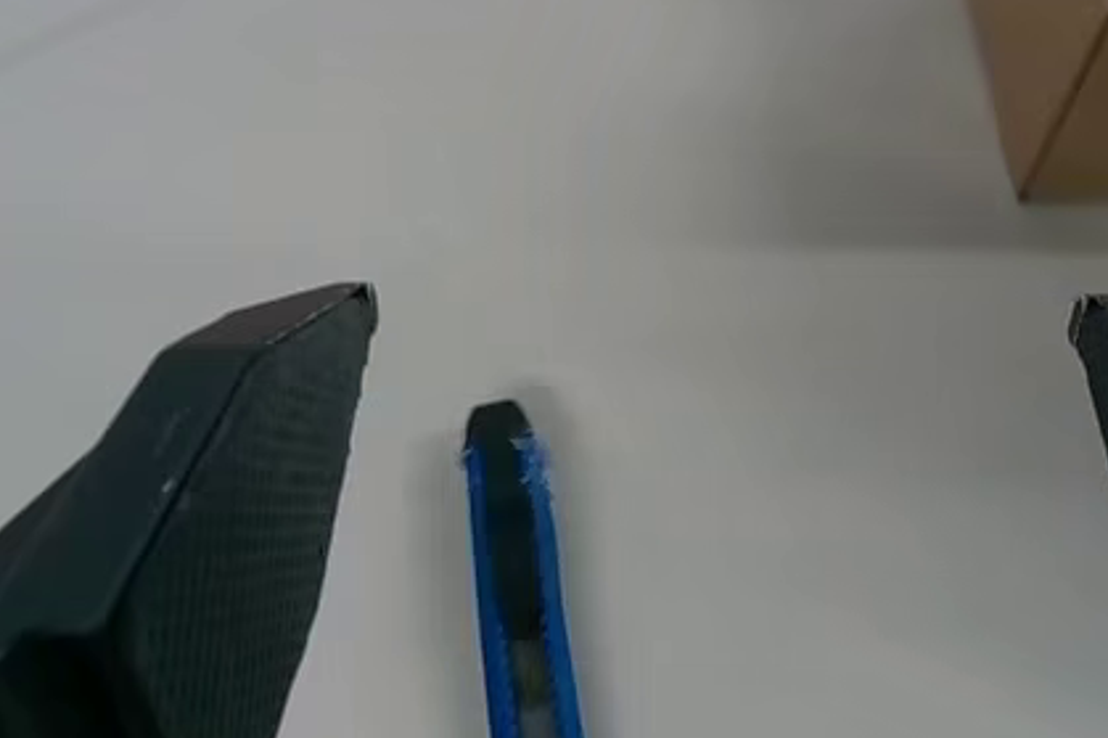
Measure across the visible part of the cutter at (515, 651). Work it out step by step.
Actual span ≈ 1.5 cm
Edge pixels: (482, 657), (568, 644)
Span in pixels = √((568 - 482)² + (657 - 644)²) = 87 px
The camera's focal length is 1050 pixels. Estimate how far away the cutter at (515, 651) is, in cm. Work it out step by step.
Depth = focal length · actual span / span in pixels = 1050 · 1.5 / 87 = 18.1 cm
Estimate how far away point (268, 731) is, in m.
0.08
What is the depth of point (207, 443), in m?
0.07
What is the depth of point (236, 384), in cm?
7.1
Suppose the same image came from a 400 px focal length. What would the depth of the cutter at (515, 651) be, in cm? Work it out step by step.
Depth = focal length · actual span / span in pixels = 400 · 1.5 / 87 = 6.9 cm
